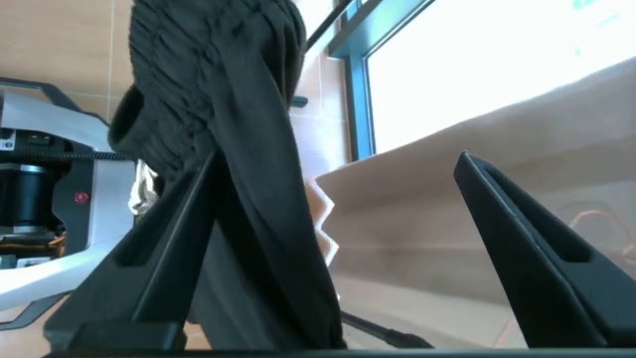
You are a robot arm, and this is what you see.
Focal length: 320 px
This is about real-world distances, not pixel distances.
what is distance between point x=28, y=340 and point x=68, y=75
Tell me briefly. ~796 mm
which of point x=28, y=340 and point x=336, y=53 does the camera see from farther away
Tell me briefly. I'd go with point x=336, y=53.
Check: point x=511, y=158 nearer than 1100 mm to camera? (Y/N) Y
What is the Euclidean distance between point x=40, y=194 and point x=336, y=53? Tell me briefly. Somewhere around 1211 mm.
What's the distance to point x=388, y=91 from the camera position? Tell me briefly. 1419 mm.
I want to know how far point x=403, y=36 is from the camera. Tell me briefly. Approximately 1331 mm.
